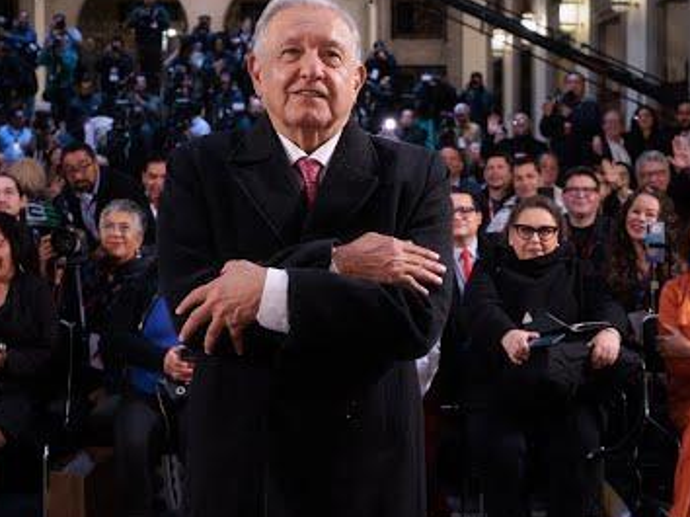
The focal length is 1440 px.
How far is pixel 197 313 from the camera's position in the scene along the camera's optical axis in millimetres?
1983

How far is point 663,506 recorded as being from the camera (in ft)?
18.7

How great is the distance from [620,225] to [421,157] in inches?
175

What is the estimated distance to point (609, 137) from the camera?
478 inches

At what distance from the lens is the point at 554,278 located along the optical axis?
18.3 feet

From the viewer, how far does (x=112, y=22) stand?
1290 inches

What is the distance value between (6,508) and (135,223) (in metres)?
1.28

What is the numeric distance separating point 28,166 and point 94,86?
6.93 meters

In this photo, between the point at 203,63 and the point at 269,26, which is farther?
the point at 203,63

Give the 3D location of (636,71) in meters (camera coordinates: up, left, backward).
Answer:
(2.33, -3.62, -18.08)

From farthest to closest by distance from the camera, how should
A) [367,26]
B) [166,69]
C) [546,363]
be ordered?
1. [367,26]
2. [166,69]
3. [546,363]

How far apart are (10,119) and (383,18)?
62.2 feet

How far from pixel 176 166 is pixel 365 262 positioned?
13.7 inches

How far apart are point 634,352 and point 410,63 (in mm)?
26284

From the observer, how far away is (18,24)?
14.4 metres

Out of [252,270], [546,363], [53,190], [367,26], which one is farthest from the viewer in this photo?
[367,26]

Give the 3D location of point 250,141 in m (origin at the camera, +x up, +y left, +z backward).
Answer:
(0.17, 0.14, -2.14)

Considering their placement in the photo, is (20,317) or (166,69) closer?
(20,317)

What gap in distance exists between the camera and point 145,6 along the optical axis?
606 inches

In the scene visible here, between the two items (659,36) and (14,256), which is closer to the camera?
(14,256)

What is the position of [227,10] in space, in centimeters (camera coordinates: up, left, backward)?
(528, 252, -3074)

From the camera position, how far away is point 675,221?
6.70 m

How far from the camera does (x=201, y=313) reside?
198cm
